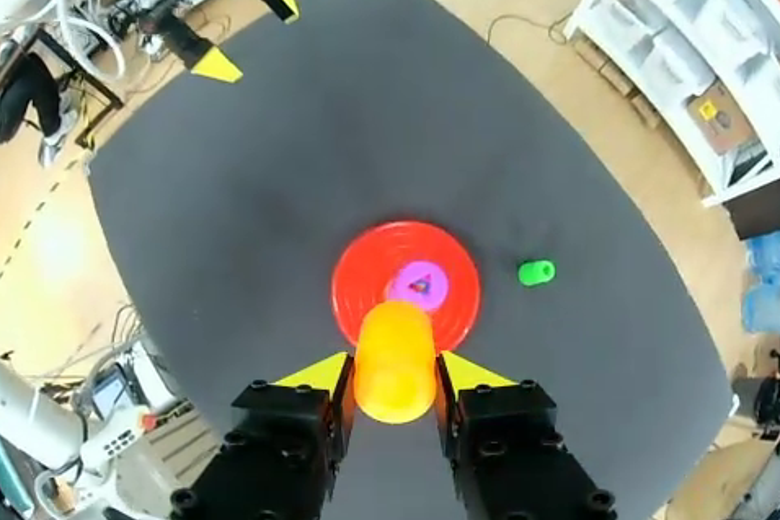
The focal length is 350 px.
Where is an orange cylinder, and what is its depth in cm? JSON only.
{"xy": [394, 362], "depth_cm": 10.2}
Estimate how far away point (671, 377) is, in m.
0.394
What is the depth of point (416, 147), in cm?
44.1
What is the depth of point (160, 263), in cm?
39.2
